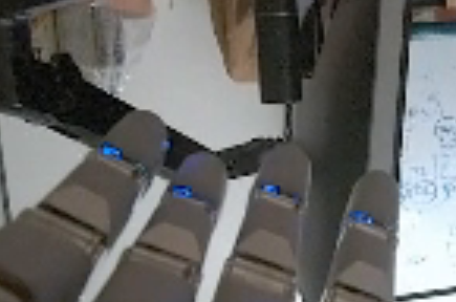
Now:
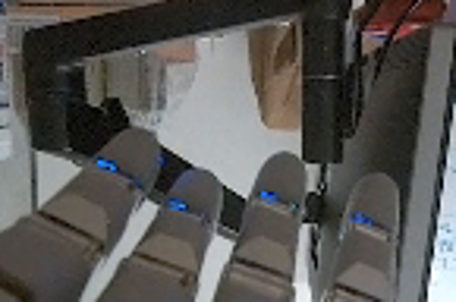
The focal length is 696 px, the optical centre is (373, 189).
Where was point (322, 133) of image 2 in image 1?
[279, 74]
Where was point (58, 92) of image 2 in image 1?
[3, 48]
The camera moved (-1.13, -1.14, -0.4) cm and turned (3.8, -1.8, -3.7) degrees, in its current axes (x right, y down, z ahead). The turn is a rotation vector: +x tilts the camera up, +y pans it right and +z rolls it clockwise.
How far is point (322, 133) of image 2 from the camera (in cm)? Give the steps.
In image 1: (279, 74)
Lens distortion: small, but non-square pixels can throw off triangulation
Estimated depth ≈ 56.0 cm
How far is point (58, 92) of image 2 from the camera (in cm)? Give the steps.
In image 1: (3, 48)
Lens distortion: small, but non-square pixels can throw off triangulation
Estimated depth ≈ 57.9 cm
